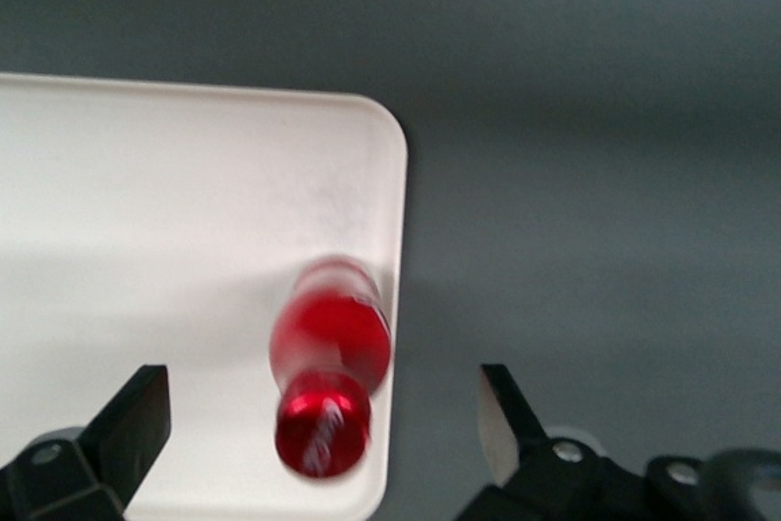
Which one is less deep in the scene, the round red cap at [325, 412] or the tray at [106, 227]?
The round red cap
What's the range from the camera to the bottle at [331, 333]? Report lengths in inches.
7.6 in
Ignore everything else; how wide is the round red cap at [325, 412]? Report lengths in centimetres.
2.6 cm
